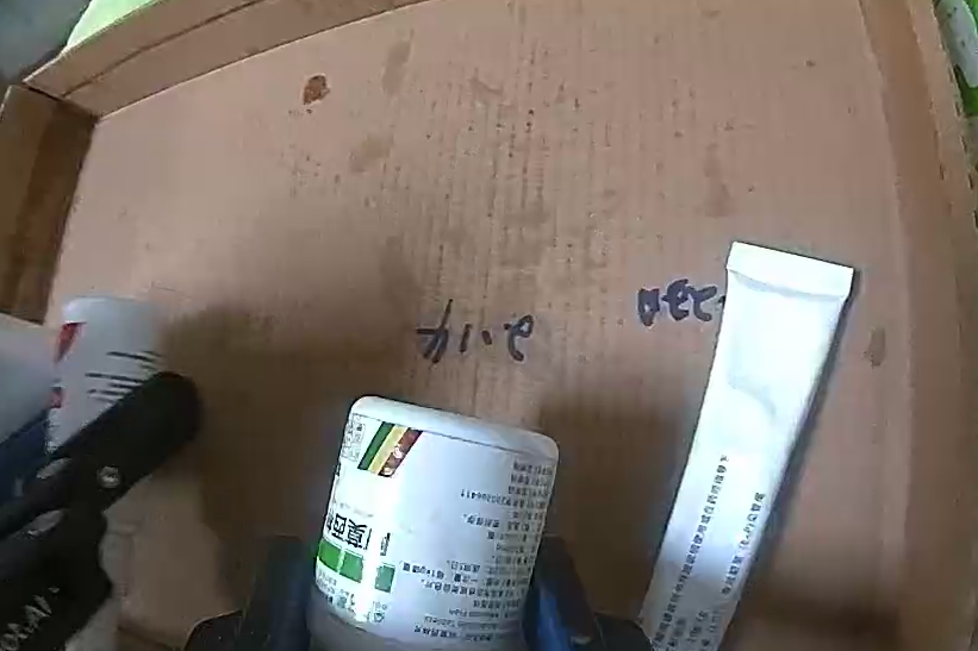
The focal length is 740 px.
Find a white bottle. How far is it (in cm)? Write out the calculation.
Position in the image: (438, 502)
Opposite edges: (315, 577), (519, 624)
Size in the image = √((519 − 315)² + (624 − 577)²) = 209 px
True size ≈ 3.0 cm
Distance from the camera = focal length × true size ÷ size in the image = 740 × 3.0 ÷ 209 = 10.6 cm
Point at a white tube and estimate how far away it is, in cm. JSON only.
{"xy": [783, 310], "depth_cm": 12.3}
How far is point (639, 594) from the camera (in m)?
0.13
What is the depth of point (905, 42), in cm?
9.8
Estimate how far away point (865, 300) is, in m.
0.12
